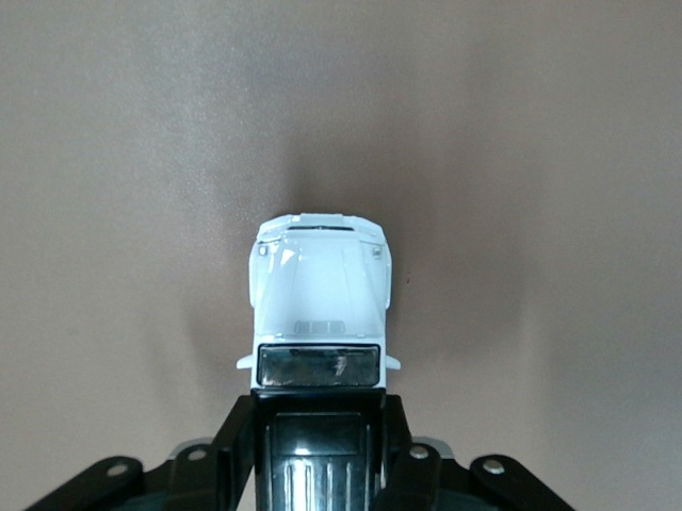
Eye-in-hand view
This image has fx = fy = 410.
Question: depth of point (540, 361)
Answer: The camera is 192 millimeters from point (540, 361).

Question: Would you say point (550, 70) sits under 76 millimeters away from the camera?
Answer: no

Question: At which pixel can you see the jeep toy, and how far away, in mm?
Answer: (321, 294), 143 millimeters

